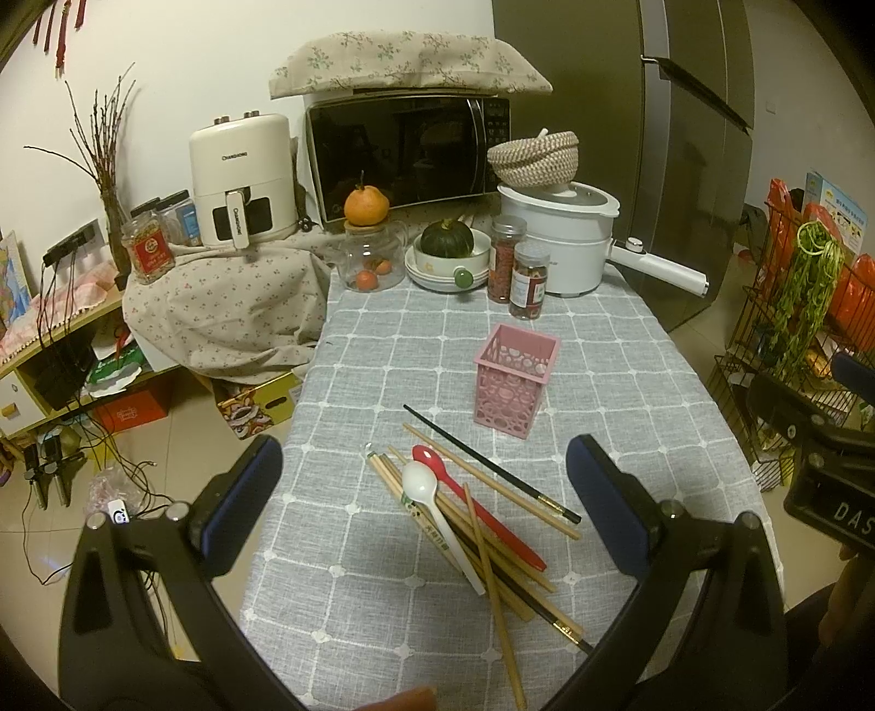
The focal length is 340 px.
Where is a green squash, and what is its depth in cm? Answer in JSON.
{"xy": [444, 238], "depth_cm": 57.5}
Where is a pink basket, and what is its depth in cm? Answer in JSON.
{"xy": [496, 398], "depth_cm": 34.4}
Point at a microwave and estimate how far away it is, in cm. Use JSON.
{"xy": [417, 146], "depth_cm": 59.3}
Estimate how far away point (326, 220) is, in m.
0.612
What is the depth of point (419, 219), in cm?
72.2
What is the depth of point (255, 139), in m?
0.510
